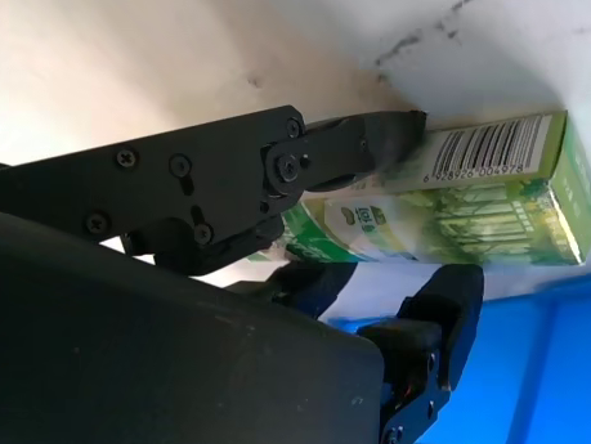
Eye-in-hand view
**What's the range from the camera to the carton at pixel (493,207), in centimetres?**
12.6

**What depth does the camera see the tray wall at pixel (583,394) at, in centimetres?**
15.7

**How far does the point at (317,210) lie from the point of view of this shot, in centimetres?**
16.1

**From this vantage point, how far off is the point at (430,180), in centimetres?**
13.4

